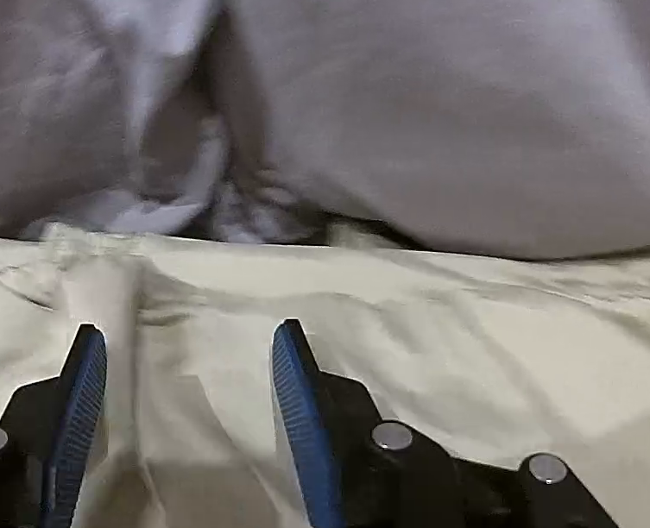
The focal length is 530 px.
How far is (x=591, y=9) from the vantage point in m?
0.139

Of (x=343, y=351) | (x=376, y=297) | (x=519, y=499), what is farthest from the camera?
(x=376, y=297)

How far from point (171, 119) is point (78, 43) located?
52 millimetres

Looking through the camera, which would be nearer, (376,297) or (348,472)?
(348,472)

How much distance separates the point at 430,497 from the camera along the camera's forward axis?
0.251ft

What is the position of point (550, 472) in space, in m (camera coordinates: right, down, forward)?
(0.041, 0.036, 0.082)

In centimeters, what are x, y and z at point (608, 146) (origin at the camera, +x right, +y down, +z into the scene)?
(10.2, -3.7, 16.5)

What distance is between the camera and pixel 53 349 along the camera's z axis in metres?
0.142

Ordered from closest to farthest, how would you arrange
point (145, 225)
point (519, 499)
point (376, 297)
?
point (519, 499) → point (376, 297) → point (145, 225)

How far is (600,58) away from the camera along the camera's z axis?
148 mm

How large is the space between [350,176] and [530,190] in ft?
0.236

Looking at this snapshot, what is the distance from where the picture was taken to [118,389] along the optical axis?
13.6 centimetres

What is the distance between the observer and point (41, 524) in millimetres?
64

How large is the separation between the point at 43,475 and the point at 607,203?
0.195 m

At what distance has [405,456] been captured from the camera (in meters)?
0.085

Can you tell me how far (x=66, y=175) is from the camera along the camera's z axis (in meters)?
0.225

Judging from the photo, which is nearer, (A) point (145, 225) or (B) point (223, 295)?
(B) point (223, 295)

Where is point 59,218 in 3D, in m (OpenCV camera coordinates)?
(-0.133, -0.022, 0.244)

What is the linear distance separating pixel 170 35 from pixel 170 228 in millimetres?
105

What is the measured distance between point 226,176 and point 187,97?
1.97 inches

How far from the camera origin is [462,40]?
0.498ft

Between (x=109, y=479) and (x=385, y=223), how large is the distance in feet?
0.561
